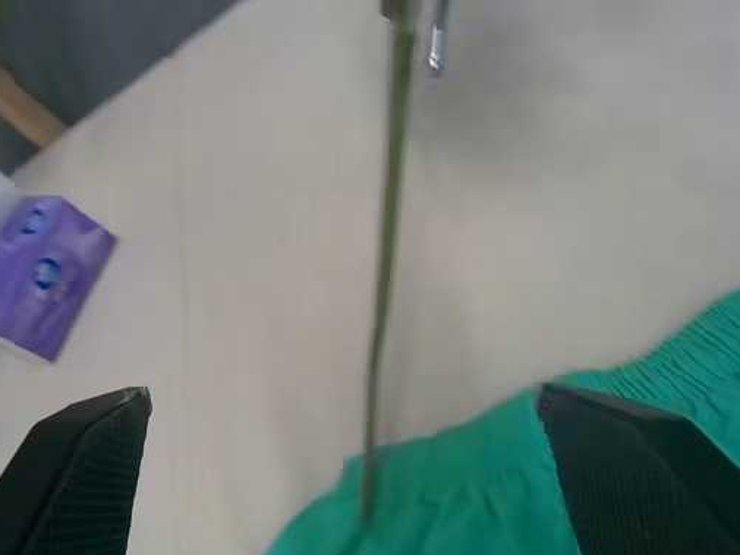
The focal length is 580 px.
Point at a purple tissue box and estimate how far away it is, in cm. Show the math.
Location: (40, 267)
Edges: (2, 337), (70, 205)
Apparent size = sqrt((70 - 2)^2 + (337 - 205)^2) = 148 px
Actual size ≈ 11.2 cm
Distance = focal length * actual size / apparent size = 580 * 11.2 / 148 = 43.9 cm
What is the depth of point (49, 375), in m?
0.448
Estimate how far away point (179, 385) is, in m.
0.365
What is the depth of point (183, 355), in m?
0.376
